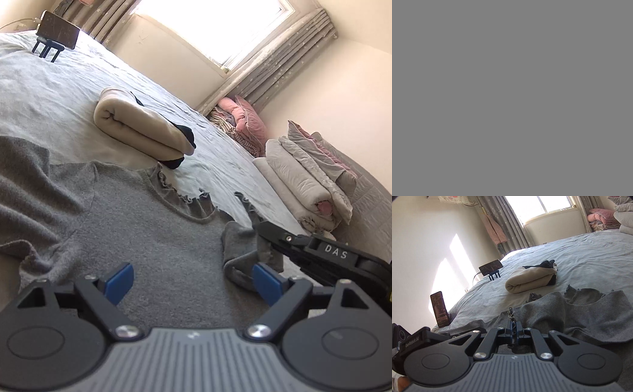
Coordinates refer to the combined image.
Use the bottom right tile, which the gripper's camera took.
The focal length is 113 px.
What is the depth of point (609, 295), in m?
0.178
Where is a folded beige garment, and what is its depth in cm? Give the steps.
Position in the image: (527, 280)
Opposite edges: (505, 283), (557, 271)
Size in pixels = √((557 - 505)² + (283 - 271)²) = 53 px
Actual size ≈ 18.7 cm
Distance from the camera = focal length × actual size / size in pixels = 113 × 18.7 / 53 = 39.9 cm
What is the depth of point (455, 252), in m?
1.368
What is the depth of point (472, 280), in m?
1.608
